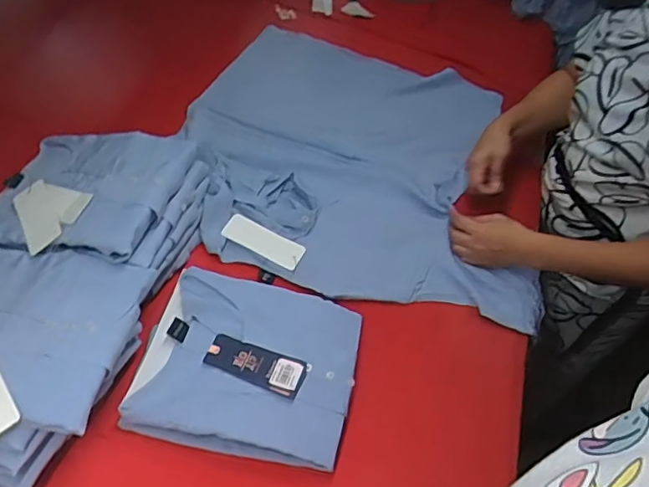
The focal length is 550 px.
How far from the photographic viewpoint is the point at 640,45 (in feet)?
2.60

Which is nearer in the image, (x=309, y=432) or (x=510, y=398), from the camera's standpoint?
(x=309, y=432)

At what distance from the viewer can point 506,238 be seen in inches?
31.88

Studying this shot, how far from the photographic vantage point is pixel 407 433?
0.77m

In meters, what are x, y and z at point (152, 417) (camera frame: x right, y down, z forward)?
(-0.193, 0.196, 0.623)

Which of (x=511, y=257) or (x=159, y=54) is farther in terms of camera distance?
(x=159, y=54)

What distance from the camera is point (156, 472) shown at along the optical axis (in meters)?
0.62

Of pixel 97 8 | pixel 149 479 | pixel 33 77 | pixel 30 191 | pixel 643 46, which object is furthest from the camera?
pixel 33 77

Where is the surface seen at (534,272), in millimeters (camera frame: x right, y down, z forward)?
(318, 44, 843)

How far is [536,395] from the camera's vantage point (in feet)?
4.08

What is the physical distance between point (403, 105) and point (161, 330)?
0.62 m

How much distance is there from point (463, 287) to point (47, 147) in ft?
2.12

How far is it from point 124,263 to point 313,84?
0.56 metres

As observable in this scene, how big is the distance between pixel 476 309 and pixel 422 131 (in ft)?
1.23

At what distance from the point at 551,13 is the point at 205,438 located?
1241mm

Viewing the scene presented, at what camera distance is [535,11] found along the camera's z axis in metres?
1.37

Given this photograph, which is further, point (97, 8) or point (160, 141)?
point (97, 8)

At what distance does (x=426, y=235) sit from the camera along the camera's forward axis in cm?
88.0

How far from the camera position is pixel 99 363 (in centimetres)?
55.6

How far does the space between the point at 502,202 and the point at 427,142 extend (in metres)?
0.21

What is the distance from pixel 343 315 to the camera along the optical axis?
752 millimetres

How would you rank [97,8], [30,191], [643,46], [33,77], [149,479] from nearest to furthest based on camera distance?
1. [149,479]
2. [30,191]
3. [643,46]
4. [97,8]
5. [33,77]

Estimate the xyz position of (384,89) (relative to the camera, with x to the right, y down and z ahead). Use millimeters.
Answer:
(114, -295, 1061)
